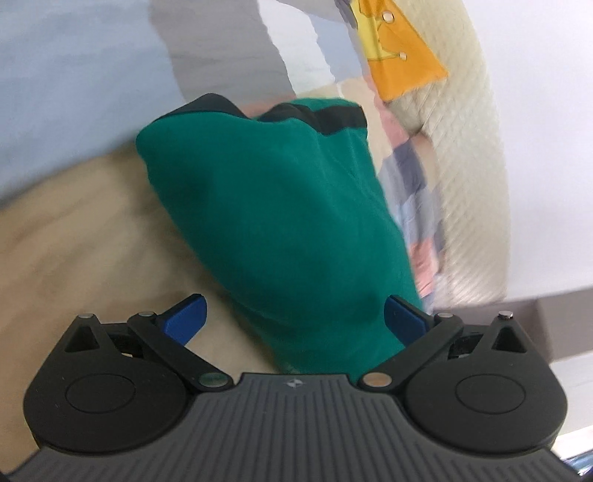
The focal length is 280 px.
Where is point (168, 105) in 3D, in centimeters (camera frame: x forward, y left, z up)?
(16.5, 9.0, 8.8)

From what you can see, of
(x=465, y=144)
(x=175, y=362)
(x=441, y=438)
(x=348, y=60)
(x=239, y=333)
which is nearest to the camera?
(x=441, y=438)

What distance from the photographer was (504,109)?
0.873 meters

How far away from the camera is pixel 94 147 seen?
0.389 feet

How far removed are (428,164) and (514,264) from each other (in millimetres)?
847

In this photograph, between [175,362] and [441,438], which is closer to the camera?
[441,438]

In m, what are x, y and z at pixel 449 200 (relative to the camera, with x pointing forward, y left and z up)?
(1.120, -0.701, 0.142)

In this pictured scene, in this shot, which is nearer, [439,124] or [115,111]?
[115,111]

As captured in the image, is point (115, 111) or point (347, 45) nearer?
point (115, 111)

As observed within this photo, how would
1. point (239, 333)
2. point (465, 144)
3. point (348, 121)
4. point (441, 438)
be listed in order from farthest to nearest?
point (465, 144) → point (348, 121) → point (239, 333) → point (441, 438)

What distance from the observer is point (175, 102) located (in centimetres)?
17.1

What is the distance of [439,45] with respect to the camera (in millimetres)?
818

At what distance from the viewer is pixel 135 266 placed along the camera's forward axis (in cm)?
13.6

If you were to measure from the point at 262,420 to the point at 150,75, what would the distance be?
20.3 centimetres

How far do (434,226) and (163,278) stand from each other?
111.9cm

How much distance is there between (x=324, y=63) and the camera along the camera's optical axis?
449mm

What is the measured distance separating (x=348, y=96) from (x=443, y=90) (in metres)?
0.681

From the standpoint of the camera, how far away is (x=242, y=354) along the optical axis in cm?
19.7

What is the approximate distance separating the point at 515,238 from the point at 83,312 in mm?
1616

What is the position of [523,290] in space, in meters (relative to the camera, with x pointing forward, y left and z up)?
(1.201, -1.356, -0.352)

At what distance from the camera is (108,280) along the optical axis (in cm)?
12.1

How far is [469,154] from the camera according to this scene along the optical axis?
39.22 inches

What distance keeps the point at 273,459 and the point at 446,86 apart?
123.7cm
